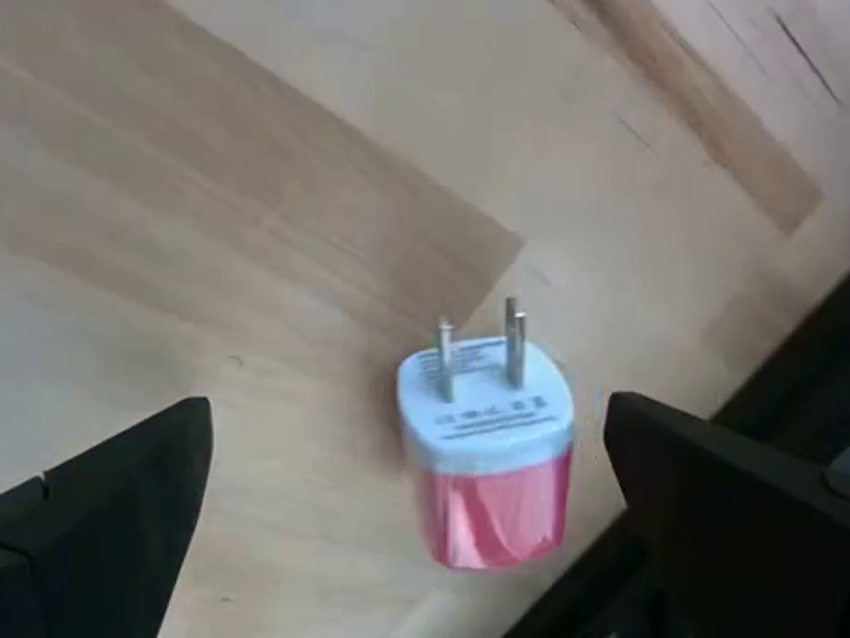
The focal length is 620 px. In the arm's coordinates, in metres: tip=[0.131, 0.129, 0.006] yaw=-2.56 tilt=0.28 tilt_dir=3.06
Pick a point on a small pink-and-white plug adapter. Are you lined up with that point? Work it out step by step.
Small pink-and-white plug adapter: at (481, 387)
Going straight down, the gripper lands at: (427, 429)
Offset right in the image: about 0.012 m
Offset up in the image: about 0.003 m
Image right, in the arm's axes = (cos(yaw), sin(yaw)) = (cos(-2.56), sin(-2.56)) = (-0.836, -0.549)
Image up, in the arm's axes = (-sin(yaw), cos(yaw)) = (0.549, -0.836)
Move = offset right * image right + offset up * image up = 0.012 * (-0.836, -0.549) + 0.003 * (0.549, -0.836) = (-0.008, -0.009) m
Goal = tip + move = (0.131, 0.129) + (-0.008, -0.009) = (0.123, 0.120) m
Length of the move = sqrt((-0.008)^2 + (-0.009)^2) = 0.012 m
Lined up (within 0.02 m)? 0.012 < 0.02, so yes
